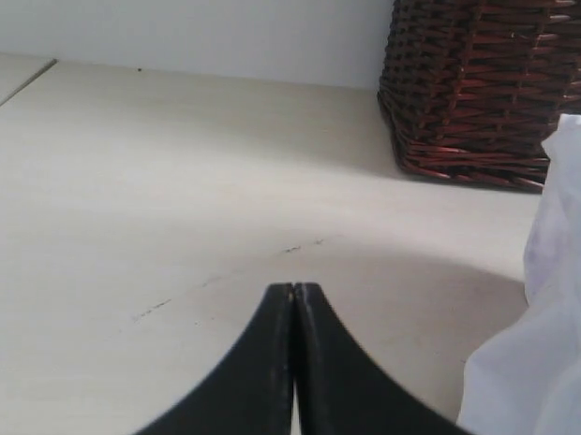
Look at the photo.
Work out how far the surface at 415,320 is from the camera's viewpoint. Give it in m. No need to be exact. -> 0.33 metres
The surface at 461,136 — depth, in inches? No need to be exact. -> 17 inches
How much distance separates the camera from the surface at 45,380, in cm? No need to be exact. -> 28 centimetres
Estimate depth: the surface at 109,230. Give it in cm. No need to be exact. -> 38 centimetres
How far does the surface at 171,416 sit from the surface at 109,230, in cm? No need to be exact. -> 35 centimetres
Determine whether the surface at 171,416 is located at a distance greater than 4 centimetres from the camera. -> Yep
